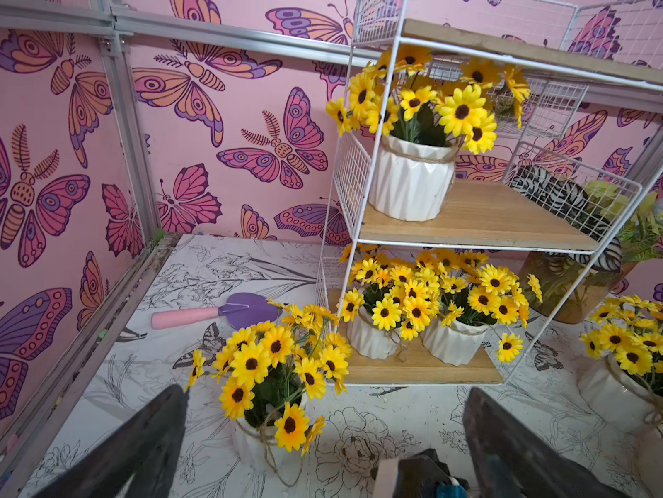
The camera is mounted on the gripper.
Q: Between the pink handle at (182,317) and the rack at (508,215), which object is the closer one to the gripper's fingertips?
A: the rack
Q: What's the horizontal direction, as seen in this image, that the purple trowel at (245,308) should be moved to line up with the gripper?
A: right
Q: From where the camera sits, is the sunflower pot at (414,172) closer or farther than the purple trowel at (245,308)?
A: closer
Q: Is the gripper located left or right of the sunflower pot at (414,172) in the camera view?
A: left
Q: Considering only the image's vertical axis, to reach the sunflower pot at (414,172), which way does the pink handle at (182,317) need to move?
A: up
